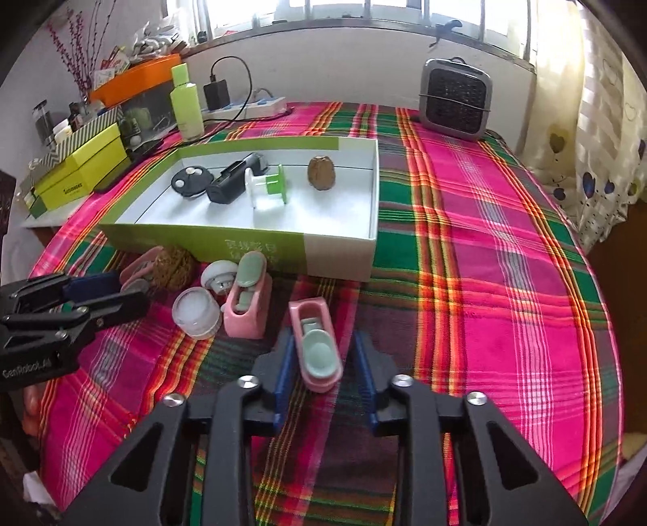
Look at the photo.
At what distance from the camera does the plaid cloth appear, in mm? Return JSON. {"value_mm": 139}
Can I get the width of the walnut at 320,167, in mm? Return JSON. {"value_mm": 23}
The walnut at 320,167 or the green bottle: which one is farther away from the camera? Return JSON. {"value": "green bottle"}
